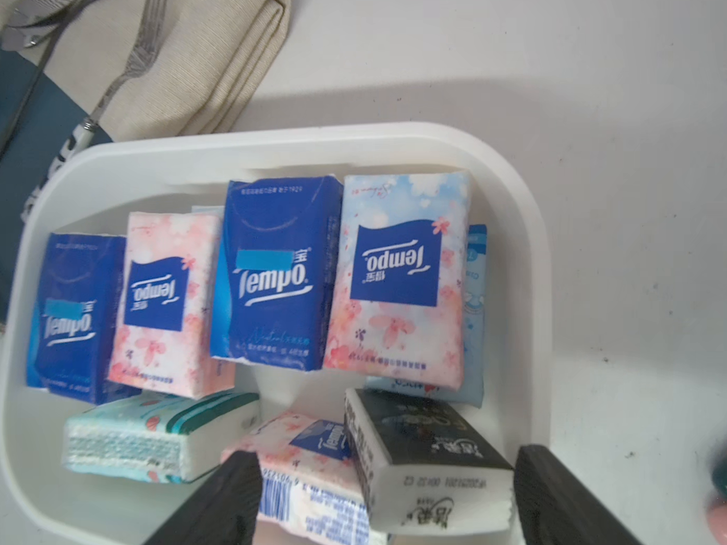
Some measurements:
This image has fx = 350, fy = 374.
In the wrist view, the vertical jog that puts the tool tip in line with the box seen at 273,138 is 0.064 m up.
In the gripper's forward direction, the gap from the tips to the black packet seen at 423,443 measures 0.016 m.
The side of the gripper that the box seen at 273,138 is on is the left.
The left/right gap between the gripper fingers and the pink packet seen at 299,454 measures 0.029 m left.
Measured sideways from the fingers, the position of the black packet seen at 423,443 is 0.017 m right.
The approach depth from the fingertips to the pink packet seen at 299,454 is about 0.033 m.
The box seen at 273,138 appears at a camera distance of 0.144 m.
